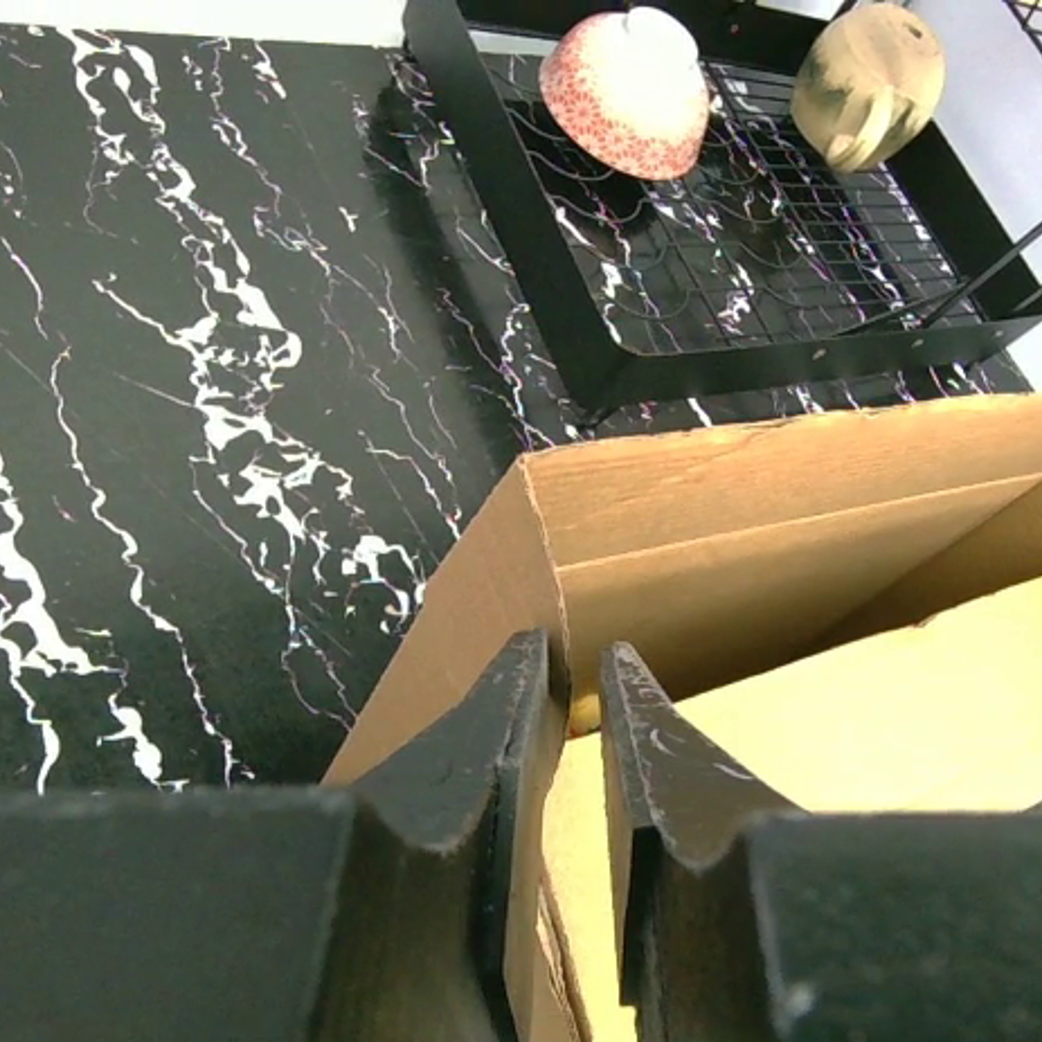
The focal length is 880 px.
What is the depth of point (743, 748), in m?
0.198
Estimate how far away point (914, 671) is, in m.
0.232
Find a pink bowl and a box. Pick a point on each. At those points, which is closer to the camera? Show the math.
Pink bowl: pixel (624, 88), depth: about 52.3 cm
Box: pixel (746, 550), depth: about 24.0 cm
Depths: 24.0 < 52.3
Closer to the camera: box
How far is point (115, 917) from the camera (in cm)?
3.2
